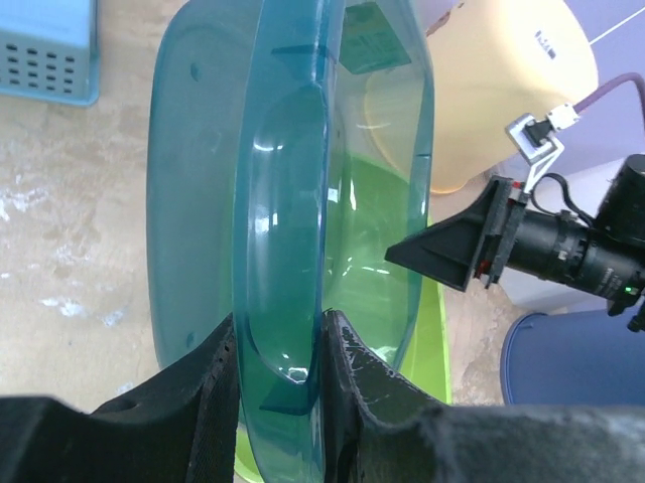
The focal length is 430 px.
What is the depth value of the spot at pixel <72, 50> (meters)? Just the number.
0.382
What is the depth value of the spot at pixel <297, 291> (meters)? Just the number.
0.124
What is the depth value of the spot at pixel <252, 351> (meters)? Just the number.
0.126
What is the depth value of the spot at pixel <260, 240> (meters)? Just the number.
0.124
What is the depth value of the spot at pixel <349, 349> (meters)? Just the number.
0.104
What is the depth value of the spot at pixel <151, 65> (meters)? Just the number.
0.506
